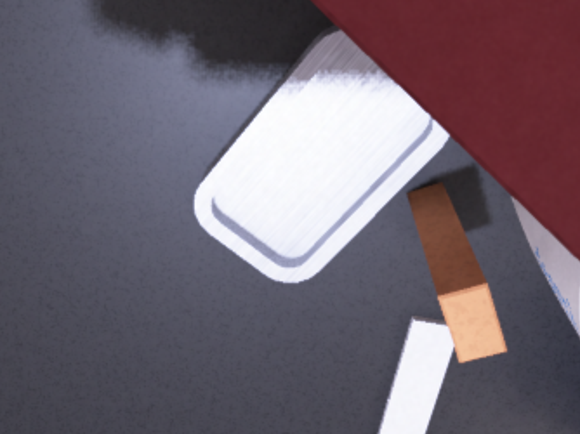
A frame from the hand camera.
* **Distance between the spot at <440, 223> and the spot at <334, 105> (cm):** 5 centimeters
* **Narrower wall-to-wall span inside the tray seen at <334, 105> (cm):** 4 centimeters
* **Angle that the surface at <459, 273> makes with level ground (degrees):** 90 degrees
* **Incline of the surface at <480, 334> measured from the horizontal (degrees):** 0 degrees
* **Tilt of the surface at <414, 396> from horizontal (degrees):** 0 degrees
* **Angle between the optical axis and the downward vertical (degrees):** 25 degrees
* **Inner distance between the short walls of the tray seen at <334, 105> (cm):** 8 centimeters
